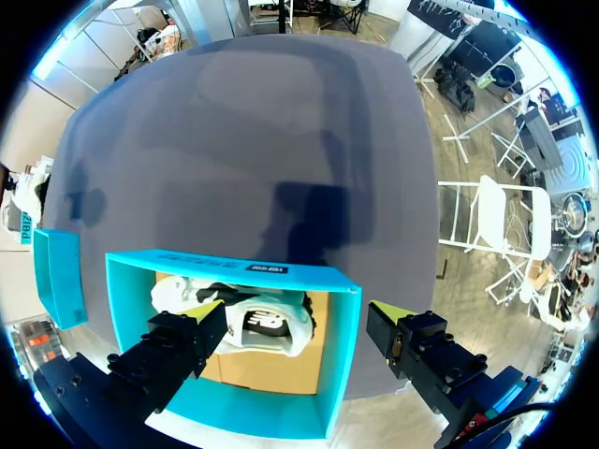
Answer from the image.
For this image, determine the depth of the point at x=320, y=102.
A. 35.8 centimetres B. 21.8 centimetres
A.
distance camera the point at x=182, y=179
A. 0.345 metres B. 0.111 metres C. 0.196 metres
A.
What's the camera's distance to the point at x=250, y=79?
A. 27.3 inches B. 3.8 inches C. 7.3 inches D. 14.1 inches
D.
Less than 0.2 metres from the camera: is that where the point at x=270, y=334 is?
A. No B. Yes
A.
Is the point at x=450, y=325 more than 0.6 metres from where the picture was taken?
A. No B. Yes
B.
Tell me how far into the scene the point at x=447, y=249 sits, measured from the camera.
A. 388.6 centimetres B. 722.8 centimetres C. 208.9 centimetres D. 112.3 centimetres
D.
